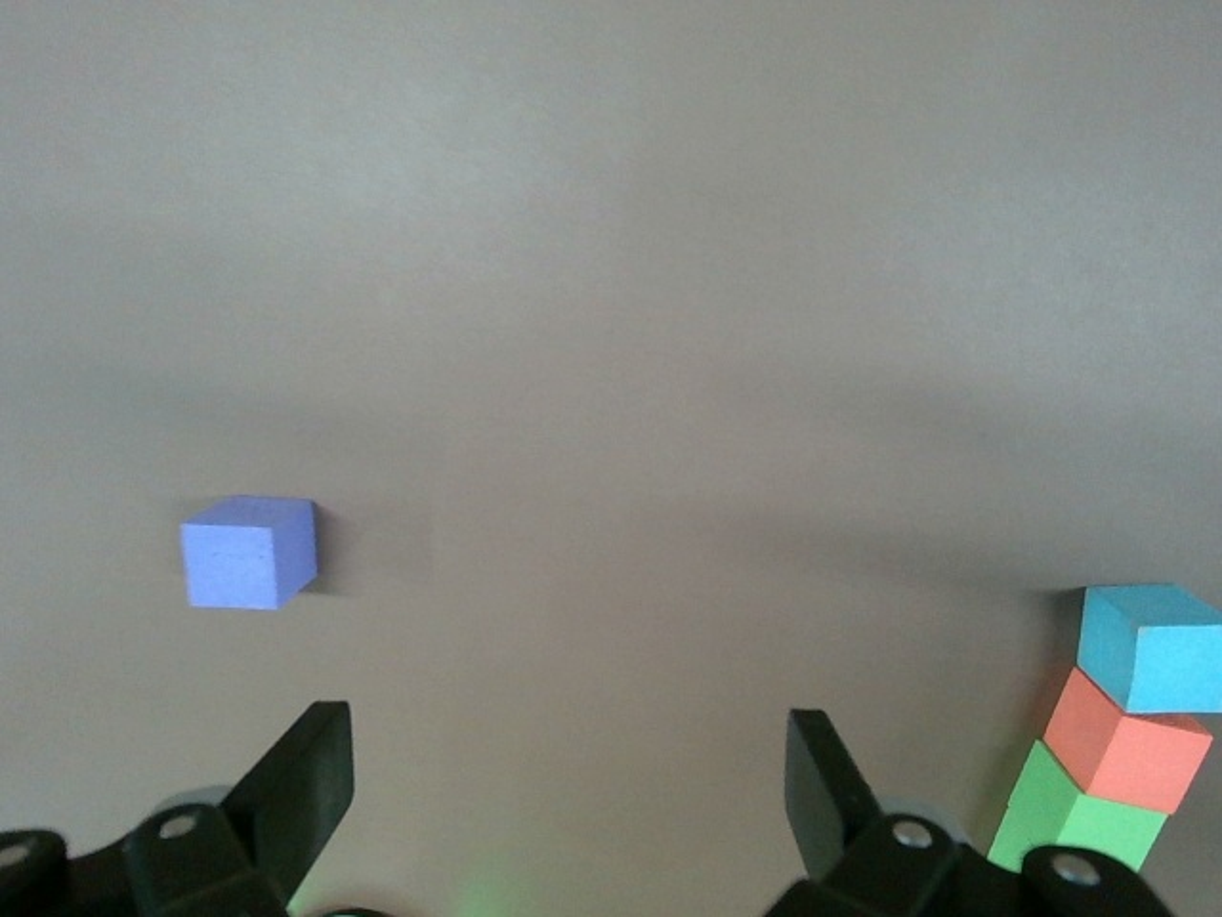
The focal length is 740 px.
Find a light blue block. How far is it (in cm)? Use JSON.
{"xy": [249, 549], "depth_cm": 48.9}
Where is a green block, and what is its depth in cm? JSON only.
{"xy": [1051, 810], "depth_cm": 50.9}
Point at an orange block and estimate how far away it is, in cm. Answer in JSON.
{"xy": [1131, 759], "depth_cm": 47.4}
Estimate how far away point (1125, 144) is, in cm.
43.4
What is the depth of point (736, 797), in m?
0.57
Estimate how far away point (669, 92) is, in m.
0.44
